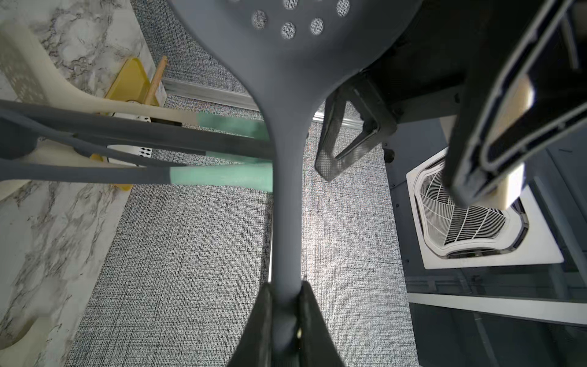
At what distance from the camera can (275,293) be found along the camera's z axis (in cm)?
8.3

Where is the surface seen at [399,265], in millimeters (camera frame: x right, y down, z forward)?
(426, 304, 769)

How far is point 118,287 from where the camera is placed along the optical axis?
1.853 ft

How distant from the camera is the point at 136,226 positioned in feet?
2.073

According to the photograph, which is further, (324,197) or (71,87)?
(324,197)

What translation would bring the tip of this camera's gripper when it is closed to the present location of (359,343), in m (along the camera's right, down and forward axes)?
(0.229, 0.428, 0.541)

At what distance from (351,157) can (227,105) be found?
2.767 ft

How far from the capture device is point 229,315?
0.596 meters

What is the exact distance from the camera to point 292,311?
8.2 centimetres

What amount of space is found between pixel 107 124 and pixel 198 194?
559mm

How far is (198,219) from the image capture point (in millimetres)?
685

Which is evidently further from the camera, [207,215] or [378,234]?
[378,234]

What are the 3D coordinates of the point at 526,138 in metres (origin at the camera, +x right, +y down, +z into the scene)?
(0.077, -0.012, 0.066)

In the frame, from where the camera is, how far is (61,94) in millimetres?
194

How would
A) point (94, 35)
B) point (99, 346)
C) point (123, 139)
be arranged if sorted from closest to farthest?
point (123, 139)
point (94, 35)
point (99, 346)

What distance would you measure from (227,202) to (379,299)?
0.612m

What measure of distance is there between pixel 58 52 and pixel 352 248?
886 mm

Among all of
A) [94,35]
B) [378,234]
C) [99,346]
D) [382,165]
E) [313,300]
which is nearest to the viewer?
[313,300]

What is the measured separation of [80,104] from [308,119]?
24.2 cm

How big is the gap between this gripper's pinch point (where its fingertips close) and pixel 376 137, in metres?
0.117

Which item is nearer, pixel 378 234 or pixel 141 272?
pixel 141 272

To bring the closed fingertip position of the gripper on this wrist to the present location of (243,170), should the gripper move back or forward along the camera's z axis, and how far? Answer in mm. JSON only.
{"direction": "forward", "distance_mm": 70}

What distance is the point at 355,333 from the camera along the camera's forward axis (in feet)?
2.112

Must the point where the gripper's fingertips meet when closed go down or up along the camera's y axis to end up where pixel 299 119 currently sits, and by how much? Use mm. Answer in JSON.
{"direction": "up", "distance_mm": 75}

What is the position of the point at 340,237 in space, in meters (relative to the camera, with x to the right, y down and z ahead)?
(0.202, 0.206, 0.764)

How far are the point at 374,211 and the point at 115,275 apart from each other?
0.890 meters

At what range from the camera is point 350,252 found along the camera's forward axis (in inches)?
29.51
